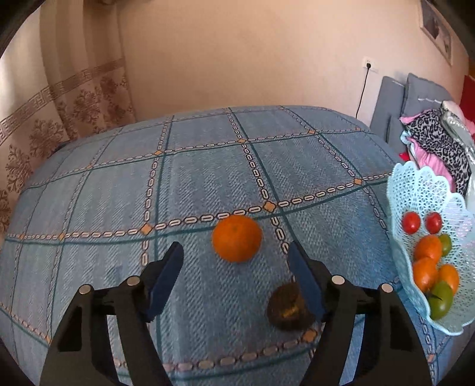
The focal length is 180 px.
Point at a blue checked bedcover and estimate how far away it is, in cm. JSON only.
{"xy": [104, 208], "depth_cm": 17.6}
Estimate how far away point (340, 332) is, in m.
0.04
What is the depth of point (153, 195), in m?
0.19
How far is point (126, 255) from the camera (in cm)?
14.3
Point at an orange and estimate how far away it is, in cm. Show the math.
Pixel: (236, 236)
Edge pixels: (212, 238), (261, 238)
Apparent span = 261 - 212 = 49 px
Actual span ~ 3.8 cm
Depth = focal length * actual span / apparent span = 180 * 3.8 / 49 = 14.0 cm
